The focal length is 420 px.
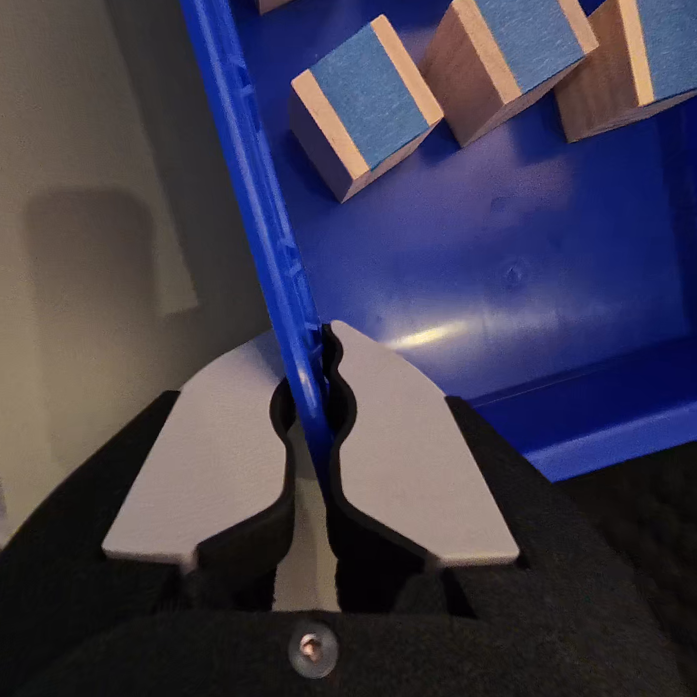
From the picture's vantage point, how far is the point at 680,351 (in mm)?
206

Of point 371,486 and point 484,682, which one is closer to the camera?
point 484,682

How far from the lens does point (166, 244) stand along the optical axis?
7.10 inches

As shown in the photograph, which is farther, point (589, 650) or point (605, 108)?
point (605, 108)

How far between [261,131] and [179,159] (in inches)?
2.42

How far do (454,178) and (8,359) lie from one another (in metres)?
0.211

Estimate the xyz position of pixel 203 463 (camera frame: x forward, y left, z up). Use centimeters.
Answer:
(7.6, 2.7, -2.1)

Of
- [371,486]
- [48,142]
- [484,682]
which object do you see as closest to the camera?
[484,682]

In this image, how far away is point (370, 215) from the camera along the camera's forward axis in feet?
0.603

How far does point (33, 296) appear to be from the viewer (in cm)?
17.4

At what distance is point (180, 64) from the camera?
6.80 inches

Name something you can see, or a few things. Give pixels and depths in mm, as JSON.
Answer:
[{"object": "blue bin", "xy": [523, 262], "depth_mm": 197}]

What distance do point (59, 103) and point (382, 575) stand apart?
211 mm

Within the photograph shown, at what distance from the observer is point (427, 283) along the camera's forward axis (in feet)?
0.625

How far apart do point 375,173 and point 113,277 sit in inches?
4.69

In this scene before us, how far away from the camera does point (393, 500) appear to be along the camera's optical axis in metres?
0.072

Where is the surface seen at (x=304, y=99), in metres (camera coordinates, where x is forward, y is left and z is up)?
(0.142, 0.016, 0.084)

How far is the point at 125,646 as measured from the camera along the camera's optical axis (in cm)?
4.7
